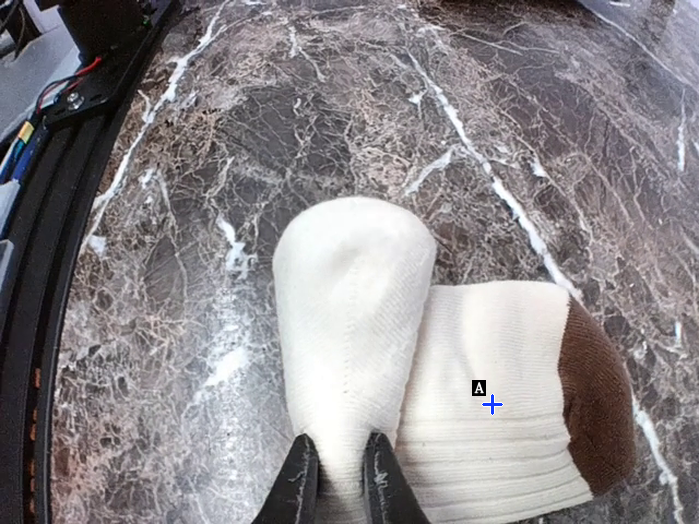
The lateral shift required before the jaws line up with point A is 4.4 cm right.
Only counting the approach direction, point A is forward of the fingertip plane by 0.8 cm.
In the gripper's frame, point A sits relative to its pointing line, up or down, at 0.8 cm up.
